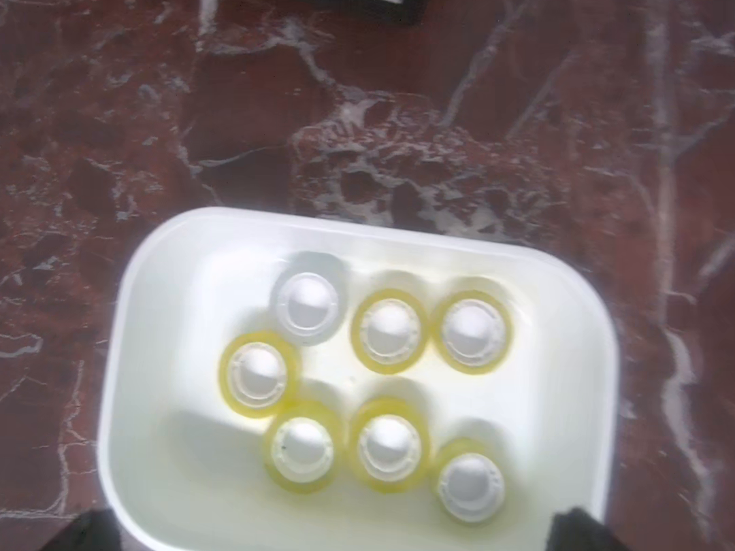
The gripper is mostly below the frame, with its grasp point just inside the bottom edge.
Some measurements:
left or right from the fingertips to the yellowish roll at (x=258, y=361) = left
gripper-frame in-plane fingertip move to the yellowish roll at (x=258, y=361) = left by 0.049m, down by 0.091m
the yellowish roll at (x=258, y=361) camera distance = 0.293m
